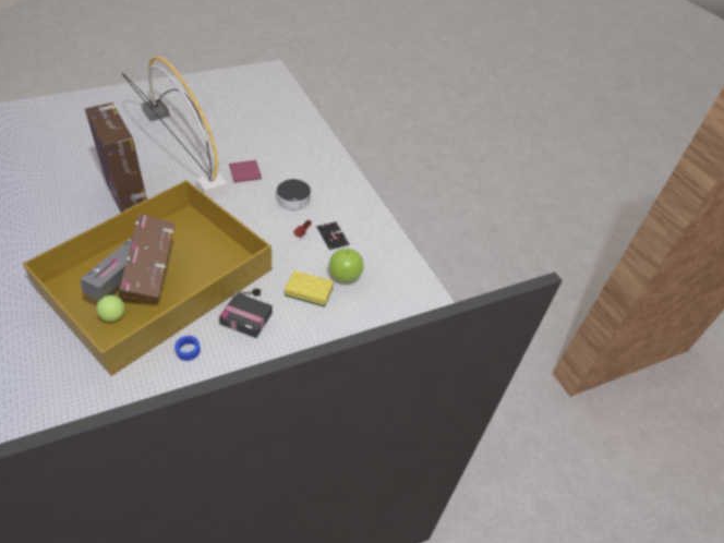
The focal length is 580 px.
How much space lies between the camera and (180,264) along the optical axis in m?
1.257

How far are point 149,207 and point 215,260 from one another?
19.9 cm

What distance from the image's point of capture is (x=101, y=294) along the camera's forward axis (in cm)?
110.5

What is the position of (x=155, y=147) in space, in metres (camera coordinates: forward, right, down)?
(1.538, -0.558, -0.334)

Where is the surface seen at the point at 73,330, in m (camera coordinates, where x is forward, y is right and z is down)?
(1.095, -0.559, 0.115)

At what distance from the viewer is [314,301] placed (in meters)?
1.210

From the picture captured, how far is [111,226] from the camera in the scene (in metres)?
1.242

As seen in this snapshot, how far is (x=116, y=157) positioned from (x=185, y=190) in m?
0.183

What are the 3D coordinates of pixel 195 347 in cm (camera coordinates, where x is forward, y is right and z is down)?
(109.5, -31.8, 14.5)

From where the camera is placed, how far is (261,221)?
1377 mm

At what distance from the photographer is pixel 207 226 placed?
52.99 inches

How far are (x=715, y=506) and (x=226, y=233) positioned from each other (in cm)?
182.5

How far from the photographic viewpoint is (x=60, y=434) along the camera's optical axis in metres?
0.686

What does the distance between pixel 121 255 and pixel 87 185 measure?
0.363 meters

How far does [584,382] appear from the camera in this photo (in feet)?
7.109

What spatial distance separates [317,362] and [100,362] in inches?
19.49

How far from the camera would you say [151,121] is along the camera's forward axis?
1.618 m

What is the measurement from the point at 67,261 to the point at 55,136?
1.714ft
